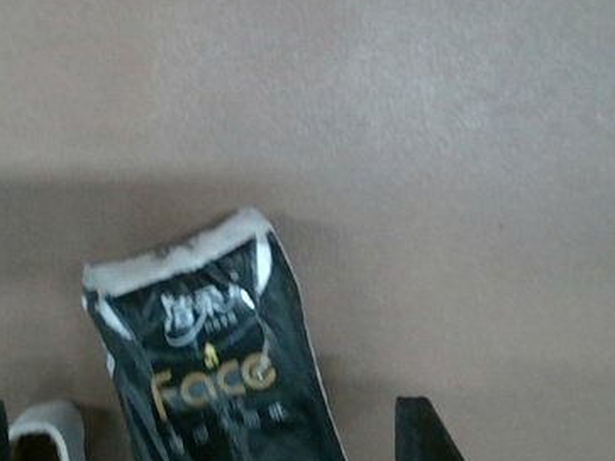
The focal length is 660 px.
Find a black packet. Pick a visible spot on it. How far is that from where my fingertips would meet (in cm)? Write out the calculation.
Where the fingertips would meet: at (203, 412), depth ≈ 16.4 cm
Black packet: at (199, 316), depth ≈ 14.8 cm
Forward = object depth - fingertip depth = 14.8 - 16.4 = -1.6 cm
Right of the fingertips ≈ 0.0 cm
Down from the fingertips ≈ -2.8 cm
Distance = sqrt(forward^2 + right^2 + down^2) = sqrt((-1.6)^2 + 0.0^2 + (-2.8)^2) = 3.2 cm
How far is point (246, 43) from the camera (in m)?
0.18
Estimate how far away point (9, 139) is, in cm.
18.6
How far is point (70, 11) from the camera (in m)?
0.18
